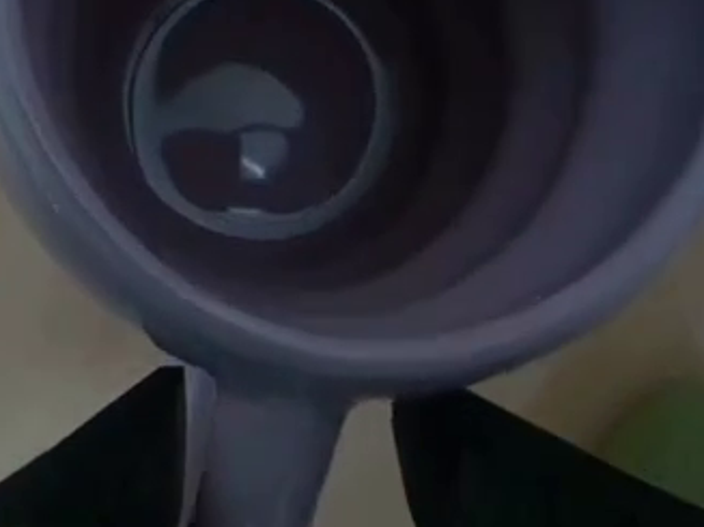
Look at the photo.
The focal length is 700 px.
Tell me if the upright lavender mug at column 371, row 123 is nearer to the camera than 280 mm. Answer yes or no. Yes.
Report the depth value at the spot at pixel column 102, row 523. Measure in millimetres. 58 mm from the camera.
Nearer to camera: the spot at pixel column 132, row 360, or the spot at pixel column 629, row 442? It looks like the spot at pixel column 132, row 360 is nearer.
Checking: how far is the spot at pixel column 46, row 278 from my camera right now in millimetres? 159 mm or so.
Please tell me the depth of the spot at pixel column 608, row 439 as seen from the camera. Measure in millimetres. 205 mm from the camera.
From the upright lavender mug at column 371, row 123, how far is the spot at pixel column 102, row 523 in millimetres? It's about 101 mm.
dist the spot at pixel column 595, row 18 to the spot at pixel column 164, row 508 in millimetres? About 83 mm apart.
